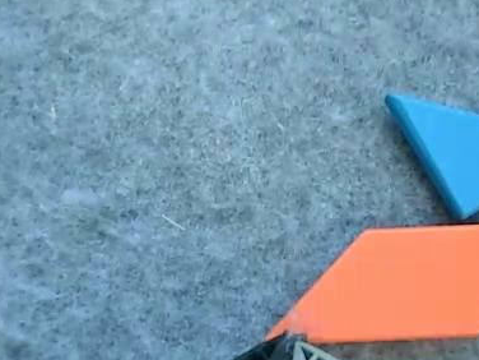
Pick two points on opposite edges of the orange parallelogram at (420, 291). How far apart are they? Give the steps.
True span ≈ 2.5 cm
Opposite edges: (418, 226), (422, 338)
Span in the image = sqrt((422 - 418)^2 + (338 - 226)^2) = 112 px
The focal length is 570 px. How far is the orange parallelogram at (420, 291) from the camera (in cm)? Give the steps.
Distance from the camera = focal length * true span / span in the image = 570 * 2.5 / 112 = 12.7 cm
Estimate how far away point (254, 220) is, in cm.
13.8
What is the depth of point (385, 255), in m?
0.128
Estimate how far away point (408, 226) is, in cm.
13.8
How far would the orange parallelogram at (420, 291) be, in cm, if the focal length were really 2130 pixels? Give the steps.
Distance from the camera = focal length * true span / span in the image = 2130 * 2.5 / 112 = 47.5 cm
